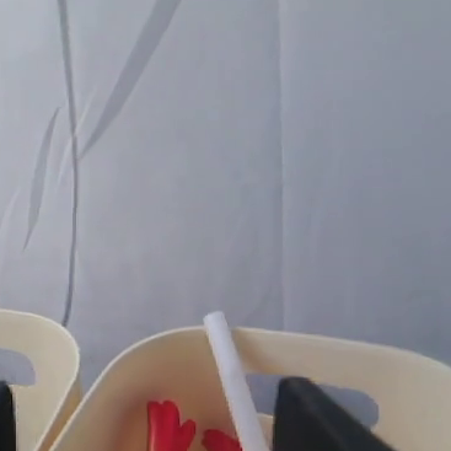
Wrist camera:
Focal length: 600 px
Input: How should the TCP move, along its own three axes, to reach the yellow rubber chicken at (172, 436)?
Output: 1.6 cm right; 11.8 cm down; 15.4 cm forward
